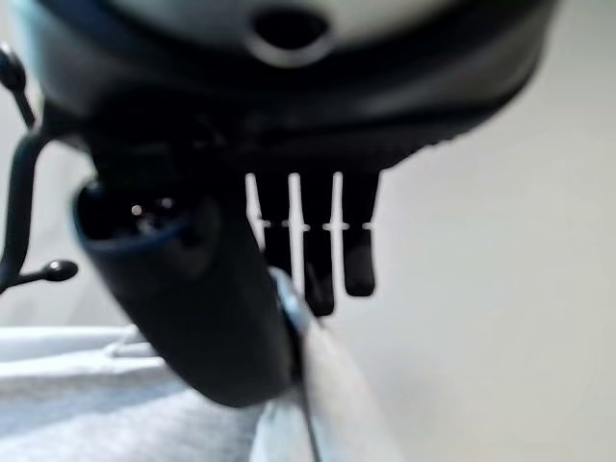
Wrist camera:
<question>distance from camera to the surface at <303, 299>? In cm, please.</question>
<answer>It's about 11.8 cm away.</answer>
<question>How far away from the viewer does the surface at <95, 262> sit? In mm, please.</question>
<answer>62 mm.</answer>
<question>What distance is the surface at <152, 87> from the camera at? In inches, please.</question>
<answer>It's about 2.0 in away.</answer>
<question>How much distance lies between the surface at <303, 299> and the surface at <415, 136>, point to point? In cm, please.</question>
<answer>Approximately 7.4 cm.</answer>
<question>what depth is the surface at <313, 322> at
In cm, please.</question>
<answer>That's 10.8 cm.</answer>
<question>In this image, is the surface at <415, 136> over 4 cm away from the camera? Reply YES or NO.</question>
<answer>YES</answer>
